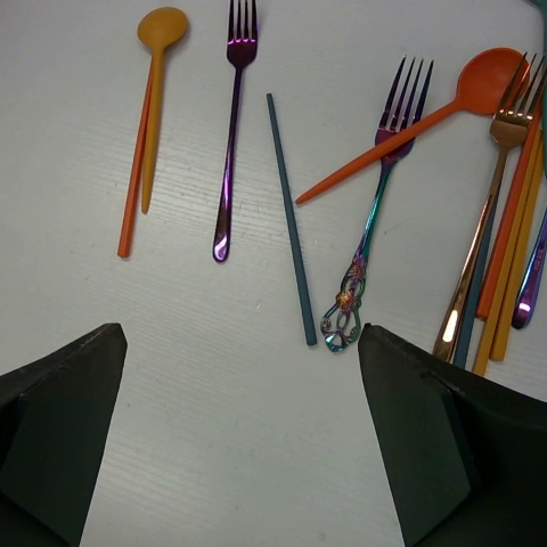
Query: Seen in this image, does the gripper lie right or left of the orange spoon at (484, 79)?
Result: left
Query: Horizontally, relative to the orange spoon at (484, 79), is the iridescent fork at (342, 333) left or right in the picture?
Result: left
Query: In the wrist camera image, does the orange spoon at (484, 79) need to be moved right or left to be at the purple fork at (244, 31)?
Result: left
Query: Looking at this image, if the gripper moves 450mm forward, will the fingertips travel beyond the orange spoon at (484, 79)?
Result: yep
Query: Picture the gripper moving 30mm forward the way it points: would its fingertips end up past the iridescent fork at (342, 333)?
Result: nope
